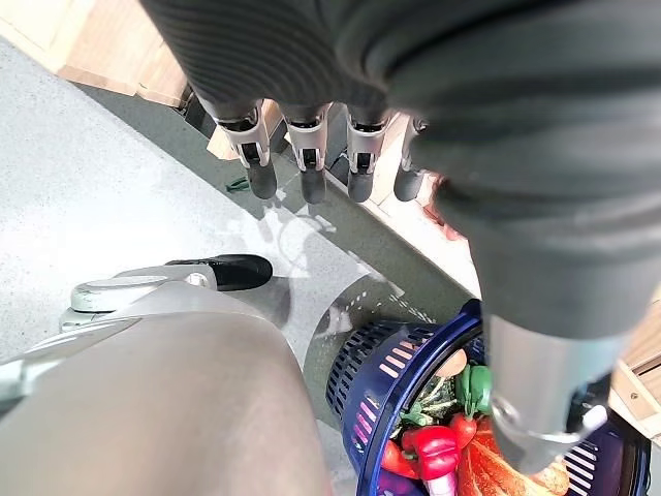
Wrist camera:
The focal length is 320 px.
Q1. does the camera sit more than 25 cm from the point at <37, 339>
Answer yes or no.
A1. yes

Q2. Using depth, how far is the point at <48, 245> from the point at <224, 397>? (in cm) Number only.
A2. 62.1

Q3. Is the point at <89, 452> farther from the camera than the point at <104, 374>? Answer yes or no.
A3. no

Q4. Compute the depth of the point at <33, 435> in camera coordinates. (in cm) Number only.
A4. 10.6

Q5. Estimate how far the point at <33, 435> lies from the point at <37, 339> in the physical scene. (in cm) Number only.
A5. 62.3

